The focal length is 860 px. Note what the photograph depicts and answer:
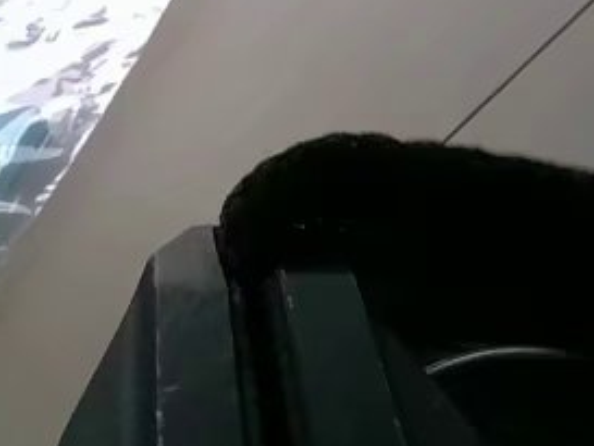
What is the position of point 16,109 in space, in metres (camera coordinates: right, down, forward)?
(-0.111, -0.045, 0.329)

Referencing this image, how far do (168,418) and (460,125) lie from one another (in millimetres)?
264

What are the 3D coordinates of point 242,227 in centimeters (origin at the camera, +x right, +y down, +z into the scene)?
(-0.5, 0.0, 8.5)

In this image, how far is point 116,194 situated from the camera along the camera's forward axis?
30.4 cm

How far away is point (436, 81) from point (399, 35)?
31 mm

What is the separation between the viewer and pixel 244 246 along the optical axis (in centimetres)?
8.4

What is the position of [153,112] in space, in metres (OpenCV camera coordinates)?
(-0.056, -0.043, 0.331)

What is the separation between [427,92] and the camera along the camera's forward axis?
1.069ft

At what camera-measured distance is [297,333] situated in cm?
7.2

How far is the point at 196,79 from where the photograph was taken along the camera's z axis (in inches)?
13.45

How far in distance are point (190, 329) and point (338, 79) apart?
10.75 inches

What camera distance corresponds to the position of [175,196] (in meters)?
0.301

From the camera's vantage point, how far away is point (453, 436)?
0.068 meters

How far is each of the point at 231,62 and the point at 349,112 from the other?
56 millimetres

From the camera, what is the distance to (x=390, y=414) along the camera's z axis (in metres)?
0.067

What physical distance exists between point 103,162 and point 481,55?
0.148 m

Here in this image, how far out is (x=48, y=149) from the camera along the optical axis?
0.316 metres

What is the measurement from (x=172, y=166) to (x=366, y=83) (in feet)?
0.264
